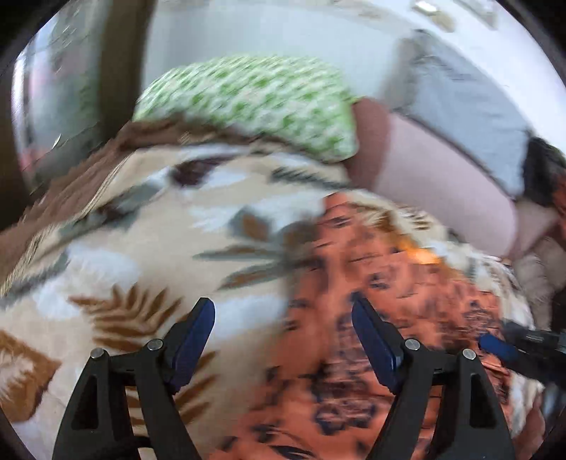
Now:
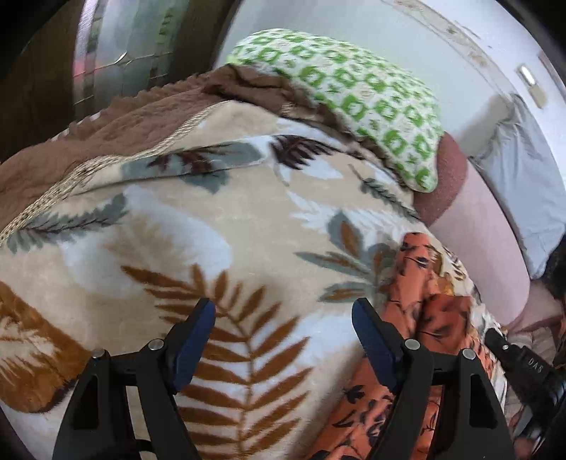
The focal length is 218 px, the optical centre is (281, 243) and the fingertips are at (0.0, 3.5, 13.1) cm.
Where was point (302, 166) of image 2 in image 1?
[201, 183]
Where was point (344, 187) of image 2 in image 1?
[248, 185]
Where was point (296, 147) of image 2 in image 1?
[191, 170]
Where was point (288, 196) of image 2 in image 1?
[189, 211]
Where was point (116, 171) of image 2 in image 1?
[57, 234]
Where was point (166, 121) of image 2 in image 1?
[91, 186]
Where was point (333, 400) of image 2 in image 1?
[249, 383]
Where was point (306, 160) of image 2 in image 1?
[202, 177]
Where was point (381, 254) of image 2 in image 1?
[296, 231]
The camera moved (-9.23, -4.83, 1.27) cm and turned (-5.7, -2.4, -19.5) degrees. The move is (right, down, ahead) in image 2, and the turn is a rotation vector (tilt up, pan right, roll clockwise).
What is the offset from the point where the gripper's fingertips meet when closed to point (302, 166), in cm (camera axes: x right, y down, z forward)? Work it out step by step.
In image 1: (201, 183)
Lens distortion: too large to triangulate
Estimated depth ≈ 28.7 cm
Right of the camera ≈ 2.9 cm
Down from the camera ≈ -10.6 cm
Offset = (right, down, depth) - fingertips = (2.9, -10.6, 28.7) - (0.0, 3.5, 13.1) = (2.9, -14.1, 15.6) cm
Between the fingers? no
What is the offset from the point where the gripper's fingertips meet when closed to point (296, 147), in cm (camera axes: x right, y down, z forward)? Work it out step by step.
In image 1: (191, 170)
Lens distortion: too large to triangulate
Estimated depth ≈ 27.4 cm
Right of the camera ≈ 2.1 cm
Down from the camera ≈ -12.9 cm
Offset = (right, down, depth) - fingertips = (2.1, -12.9, 27.4) - (0.0, 3.5, 13.1) = (2.1, -16.4, 14.3) cm
Between the fingers? no
